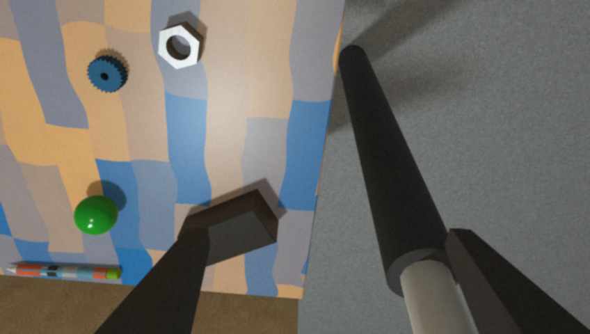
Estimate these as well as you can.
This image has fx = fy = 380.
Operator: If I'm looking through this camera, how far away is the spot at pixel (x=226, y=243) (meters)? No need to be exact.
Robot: approx. 0.40 meters
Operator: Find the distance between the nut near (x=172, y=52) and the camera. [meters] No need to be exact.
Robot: approx. 0.32 meters
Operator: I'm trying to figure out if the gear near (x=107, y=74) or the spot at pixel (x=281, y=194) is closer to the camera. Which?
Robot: the gear near (x=107, y=74)
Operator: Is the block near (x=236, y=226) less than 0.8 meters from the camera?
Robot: yep
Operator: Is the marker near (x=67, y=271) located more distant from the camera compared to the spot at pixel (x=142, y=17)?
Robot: yep
